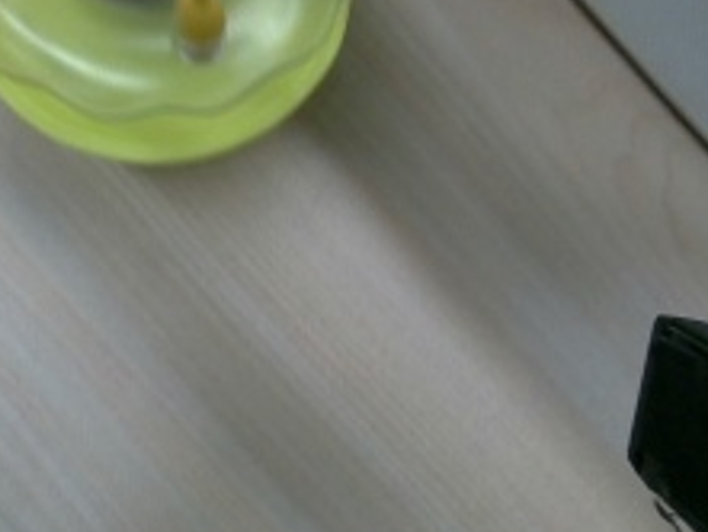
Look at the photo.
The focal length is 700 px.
Q1. Given 100 mm, is the point at x=148, y=52 nearer the camera than that? Answer yes or no.
A1. No.

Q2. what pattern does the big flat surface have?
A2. streaky wood grain

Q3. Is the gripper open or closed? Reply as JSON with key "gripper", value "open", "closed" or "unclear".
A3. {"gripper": "unclear"}

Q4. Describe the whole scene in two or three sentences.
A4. A pale, wood-look surface fills most of the slightly blurry view. At the top left is a shiny lime-green round dish-like item with a wavy inner edge and a small yellow-orange thing on or in it, cut off by the frame. A black object pokes in at the right edge, and a grey area beyond a dark line shows in the top right corner.

Q5. Find the distance between the point at x=494, y=501 and the point at x=113, y=501. Answer in millimeters. Leave out the unit.
A5. 100

Q6. How distant is the point at x=571, y=520 from the point at x=148, y=52 (millimeters)? Leave out the unit.
A6. 158

